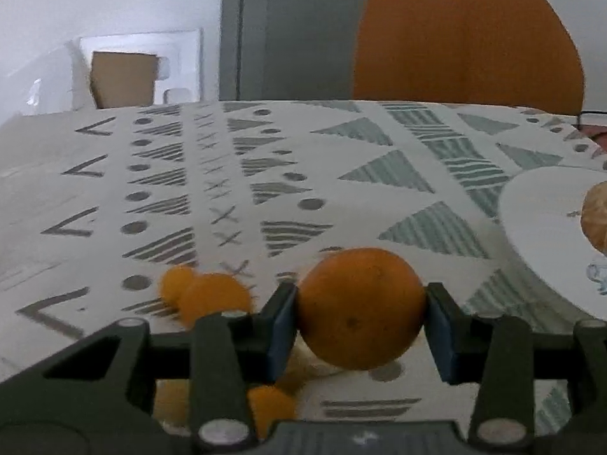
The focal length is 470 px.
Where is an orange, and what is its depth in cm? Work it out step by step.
Pixel: (362, 297)
Edges: (361, 248), (361, 370)
Size in the image = 370 - 248 = 122 px
Physical size ≈ 3.5 cm
Depth = focal length * physical size / size in the image = 470 * 3.5 / 122 = 13.5 cm
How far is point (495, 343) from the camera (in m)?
0.088
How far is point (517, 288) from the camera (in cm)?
29.9
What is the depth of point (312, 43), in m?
1.675
